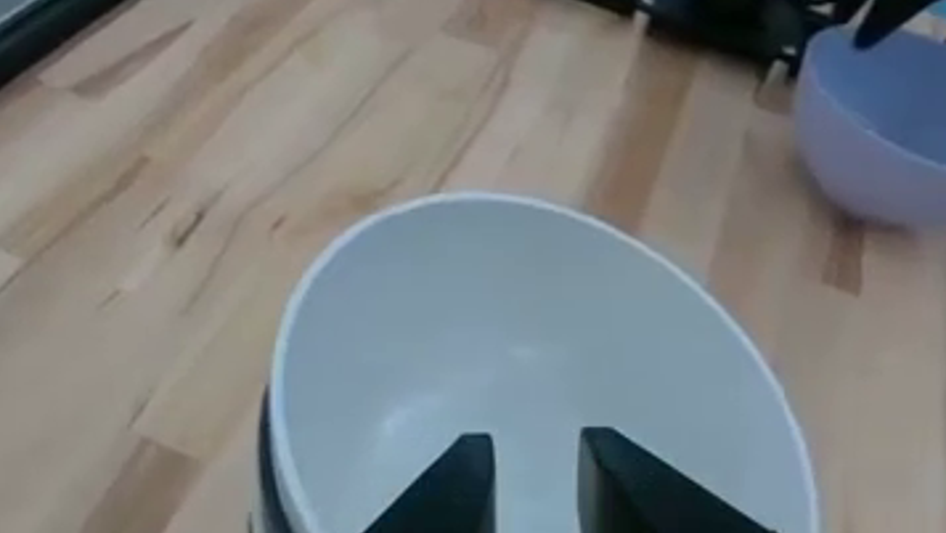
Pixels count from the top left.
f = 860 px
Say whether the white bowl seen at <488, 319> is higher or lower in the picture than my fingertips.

Higher

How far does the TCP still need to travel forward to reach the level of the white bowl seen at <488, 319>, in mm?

Approximately 144 millimeters

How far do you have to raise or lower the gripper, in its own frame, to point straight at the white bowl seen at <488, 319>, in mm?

32 millimeters down

